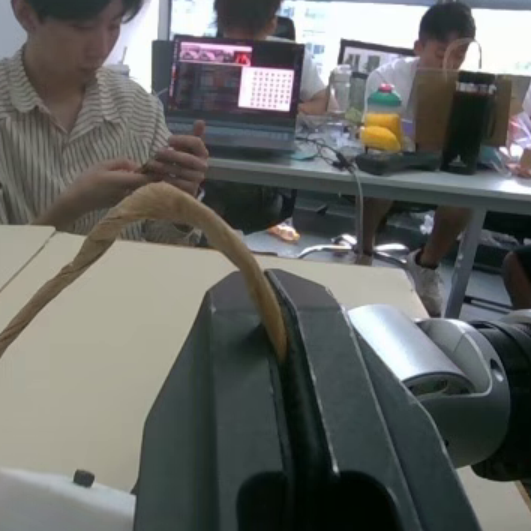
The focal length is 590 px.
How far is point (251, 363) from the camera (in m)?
0.069
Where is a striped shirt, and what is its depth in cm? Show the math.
Position in the image: (5, 159)
Edge pixels: (5, 59), (70, 183)
Size in the image = √((70 − 5)² + (183 − 59)²) = 140 px
Physical size ≈ 22.8 cm
Depth = focal length × physical size / size in the image = 590 × 22.8 / 140 = 96.1 cm
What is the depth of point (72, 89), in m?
0.964
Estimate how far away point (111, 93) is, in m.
1.015
